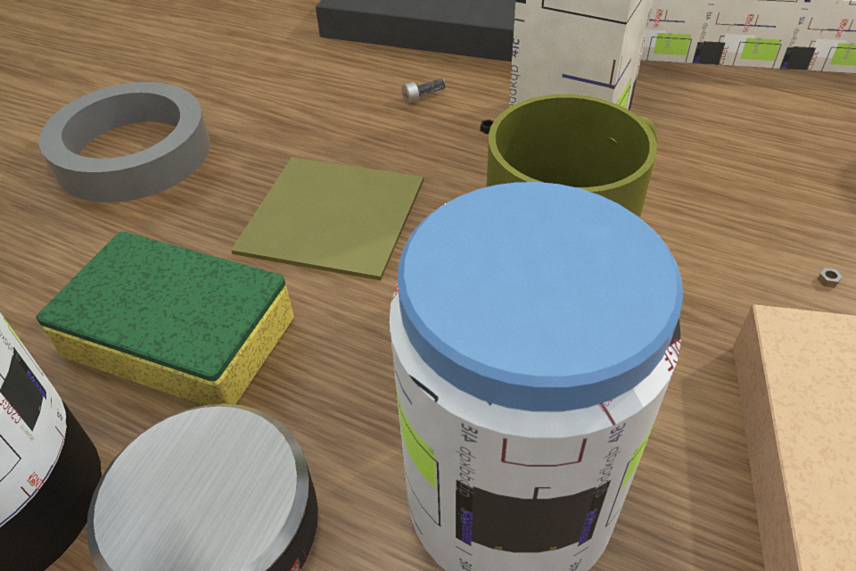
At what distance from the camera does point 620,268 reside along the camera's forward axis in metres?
0.20

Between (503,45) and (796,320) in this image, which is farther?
(503,45)

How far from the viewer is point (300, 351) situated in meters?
0.36

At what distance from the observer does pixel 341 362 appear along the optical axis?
358 mm

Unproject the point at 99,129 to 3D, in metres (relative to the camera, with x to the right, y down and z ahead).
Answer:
(-0.232, -0.110, 0.499)

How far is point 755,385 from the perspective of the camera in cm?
31.6

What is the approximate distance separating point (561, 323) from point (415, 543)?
149mm

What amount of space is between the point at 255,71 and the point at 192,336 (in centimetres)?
29.7

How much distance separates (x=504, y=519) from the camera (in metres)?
0.23

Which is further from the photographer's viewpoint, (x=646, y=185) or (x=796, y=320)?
(x=796, y=320)

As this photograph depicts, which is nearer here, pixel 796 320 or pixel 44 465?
pixel 44 465

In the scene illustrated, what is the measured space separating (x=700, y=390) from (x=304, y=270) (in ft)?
0.72

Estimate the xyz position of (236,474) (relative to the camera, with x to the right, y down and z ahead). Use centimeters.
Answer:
(-7.5, 7.4, 27.8)

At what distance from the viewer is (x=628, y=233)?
0.21 meters

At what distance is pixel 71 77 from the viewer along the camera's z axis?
0.56m

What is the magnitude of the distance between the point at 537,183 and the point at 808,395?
16.3 centimetres

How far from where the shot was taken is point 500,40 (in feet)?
1.78
